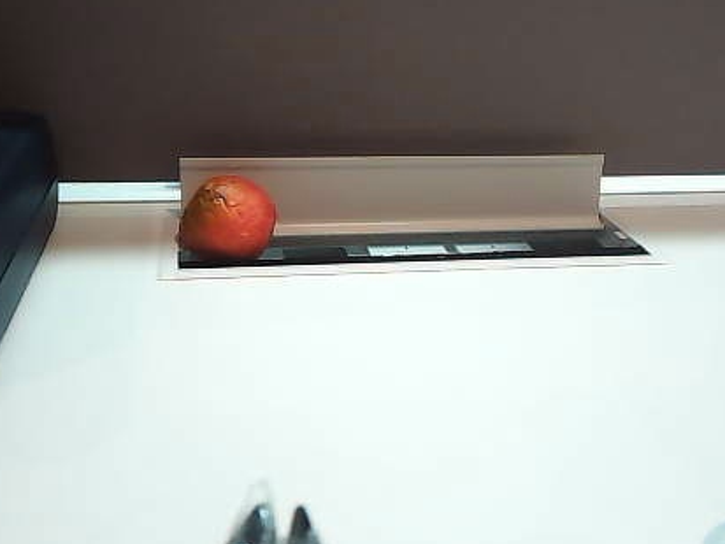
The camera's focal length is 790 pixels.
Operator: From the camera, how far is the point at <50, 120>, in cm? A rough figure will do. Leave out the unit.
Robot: 64
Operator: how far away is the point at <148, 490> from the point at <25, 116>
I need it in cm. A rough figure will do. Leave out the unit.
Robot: 36
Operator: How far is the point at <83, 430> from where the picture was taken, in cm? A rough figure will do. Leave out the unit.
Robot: 41
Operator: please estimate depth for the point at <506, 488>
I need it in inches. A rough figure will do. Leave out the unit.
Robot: 15
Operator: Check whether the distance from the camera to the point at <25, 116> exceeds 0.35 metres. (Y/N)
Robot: Y
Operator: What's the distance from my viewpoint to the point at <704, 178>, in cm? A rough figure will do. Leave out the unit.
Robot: 78
